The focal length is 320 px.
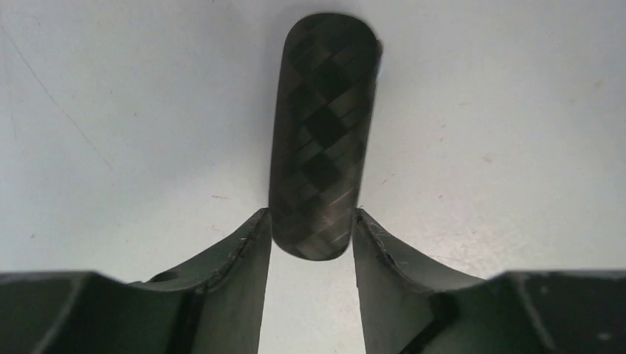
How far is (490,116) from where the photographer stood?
209 millimetres

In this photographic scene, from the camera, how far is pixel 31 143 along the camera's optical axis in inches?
11.32

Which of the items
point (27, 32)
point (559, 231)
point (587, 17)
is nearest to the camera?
point (587, 17)

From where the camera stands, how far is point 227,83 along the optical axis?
0.787 feet

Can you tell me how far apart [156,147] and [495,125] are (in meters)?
0.257

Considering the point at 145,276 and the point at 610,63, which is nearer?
the point at 610,63

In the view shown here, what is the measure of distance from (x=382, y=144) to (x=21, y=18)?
317mm

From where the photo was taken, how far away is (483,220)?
0.728 feet

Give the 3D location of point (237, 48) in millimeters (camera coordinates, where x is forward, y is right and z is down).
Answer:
(233, -57, -96)

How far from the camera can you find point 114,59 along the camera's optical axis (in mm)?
255

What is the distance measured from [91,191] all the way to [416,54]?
0.970ft

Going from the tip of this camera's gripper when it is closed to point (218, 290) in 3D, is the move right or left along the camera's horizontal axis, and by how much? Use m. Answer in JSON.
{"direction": "left", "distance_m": 0.019}

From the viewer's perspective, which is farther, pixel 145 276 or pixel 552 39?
pixel 145 276

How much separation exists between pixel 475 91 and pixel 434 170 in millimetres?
58

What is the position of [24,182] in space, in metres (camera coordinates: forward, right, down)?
(0.297, -0.275, 0.004)

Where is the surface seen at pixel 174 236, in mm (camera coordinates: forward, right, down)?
(275, -122, 51)

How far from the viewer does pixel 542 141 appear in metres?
0.205

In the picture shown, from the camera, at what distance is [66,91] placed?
27.0cm

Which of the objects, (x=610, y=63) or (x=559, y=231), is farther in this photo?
(x=559, y=231)

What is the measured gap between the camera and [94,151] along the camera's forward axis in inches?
10.85

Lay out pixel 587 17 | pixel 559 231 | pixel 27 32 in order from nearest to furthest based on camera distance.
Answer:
pixel 587 17 → pixel 559 231 → pixel 27 32

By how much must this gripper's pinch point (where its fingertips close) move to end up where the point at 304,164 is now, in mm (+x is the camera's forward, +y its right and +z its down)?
(47, -5, -26)

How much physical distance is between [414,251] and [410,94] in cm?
15.2

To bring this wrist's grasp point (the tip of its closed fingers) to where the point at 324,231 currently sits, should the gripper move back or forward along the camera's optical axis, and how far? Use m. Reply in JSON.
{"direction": "forward", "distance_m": 0.058}

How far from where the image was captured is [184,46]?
0.241m

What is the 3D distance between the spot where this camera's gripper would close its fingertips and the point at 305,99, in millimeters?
76

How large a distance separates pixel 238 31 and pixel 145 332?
0.228m
